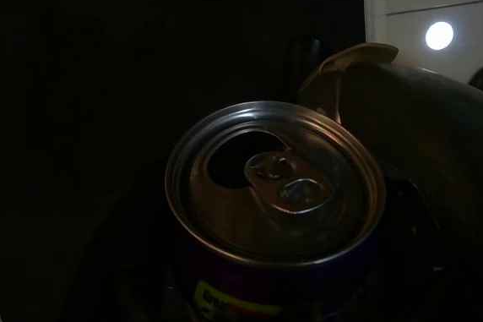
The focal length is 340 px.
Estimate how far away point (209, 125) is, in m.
0.088
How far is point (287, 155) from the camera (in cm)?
8.2
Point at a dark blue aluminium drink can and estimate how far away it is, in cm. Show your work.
Position in the image: (274, 190)
Opposite edges: (175, 216), (380, 216)
Apparent size = 380 - 175 = 205 px
Real size ≈ 4.2 cm
Depth = focal length * real size / apparent size = 340 * 4.2 / 205 = 7.0 cm
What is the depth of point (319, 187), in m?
0.075
